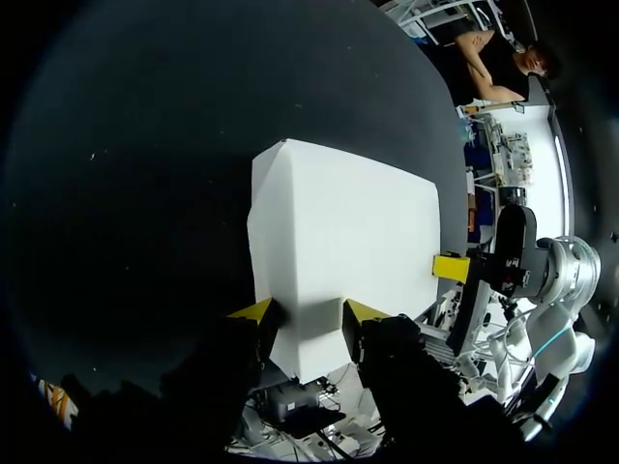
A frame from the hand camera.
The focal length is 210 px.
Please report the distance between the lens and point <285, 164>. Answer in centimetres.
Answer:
9.0
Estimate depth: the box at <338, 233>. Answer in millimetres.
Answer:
106
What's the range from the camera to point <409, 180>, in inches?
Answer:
6.1
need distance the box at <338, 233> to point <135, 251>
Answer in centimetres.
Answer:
11.8
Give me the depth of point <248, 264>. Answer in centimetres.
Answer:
12.7
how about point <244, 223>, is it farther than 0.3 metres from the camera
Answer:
no
